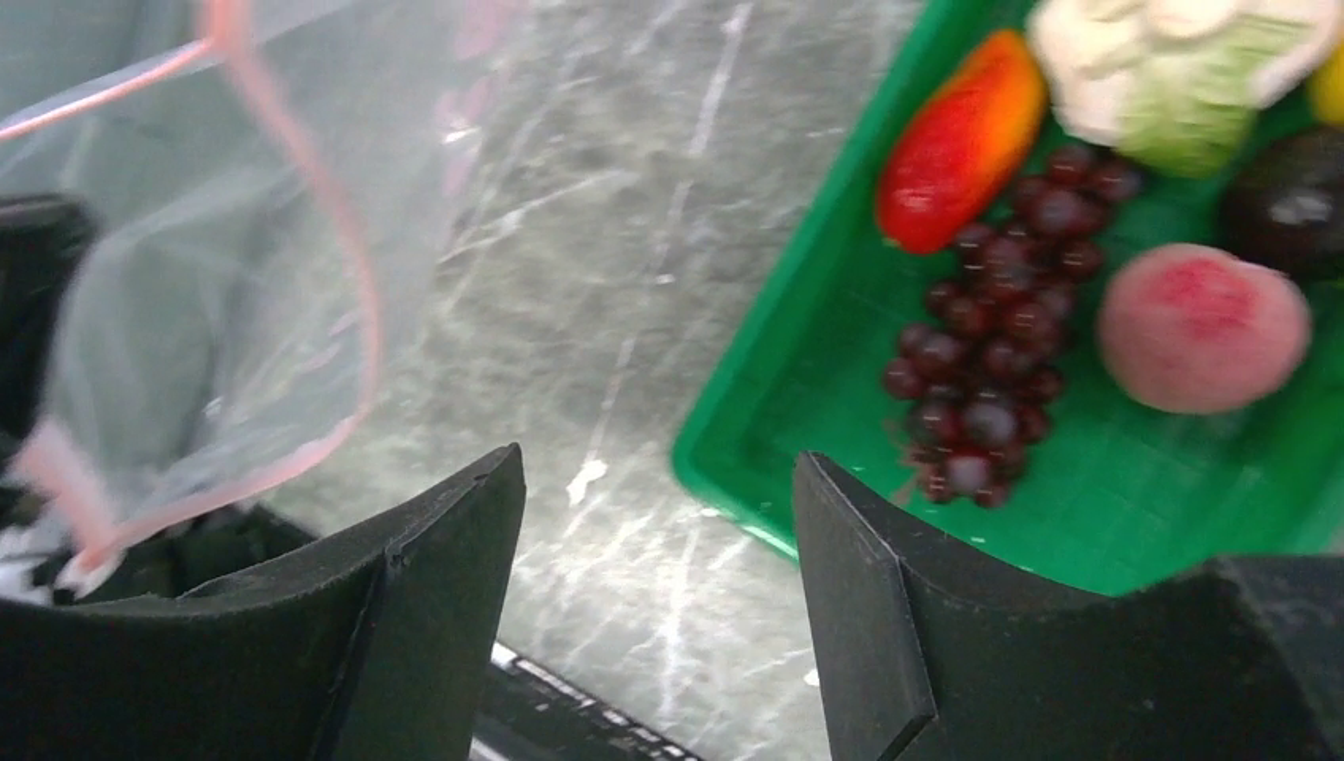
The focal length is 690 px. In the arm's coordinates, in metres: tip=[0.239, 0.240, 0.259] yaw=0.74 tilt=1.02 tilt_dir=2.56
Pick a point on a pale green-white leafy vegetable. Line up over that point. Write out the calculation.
Pale green-white leafy vegetable: at (1179, 72)
Going straight down, the gripper lands at: (839, 454)
Gap right in the image ≈ 0.153 m
Gap up in the image ≈ 0.157 m
Image right, in the arm's axes = (cos(yaw), sin(yaw)) = (cos(0.74), sin(0.74)) = (0.738, 0.674)
Image up, in the arm's axes = (-sin(yaw), cos(yaw)) = (-0.674, 0.738)
Move = gap right × image right + gap up × image up = 0.153 × (0.738, 0.674) + 0.157 × (-0.674, 0.738) = (0.007, 0.219) m
New position = tip + move = (0.239, 0.240) + (0.007, 0.219) = (0.246, 0.459) m
Distance to move = √(0.007² + 0.219²) = 0.219 m
Lined up before the move (within 0.02 m)? 0.219 ≥ 0.02, so no
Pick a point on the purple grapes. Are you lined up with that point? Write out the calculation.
Purple grapes: at (989, 373)
Going straight down, the gripper lands at: (839, 454)
Gap right in the image ≈ 0.075 m
Gap up in the image ≈ 0.037 m
Image right, in the arm's axes = (cos(yaw), sin(yaw)) = (cos(0.74), sin(0.74)) = (0.738, 0.674)
Image up, in the arm's axes = (-sin(yaw), cos(yaw)) = (-0.674, 0.738)
Move = gap right × image right + gap up × image up = 0.075 × (0.738, 0.674) + 0.037 × (-0.674, 0.738) = (0.030, 0.078) m
New position = tip + move = (0.239, 0.240) + (0.030, 0.078) = (0.269, 0.318) m
Distance to move = √(0.030² + 0.078²) = 0.084 m
Lined up (within 0.02 m)? 0.084 ≥ 0.02, so no
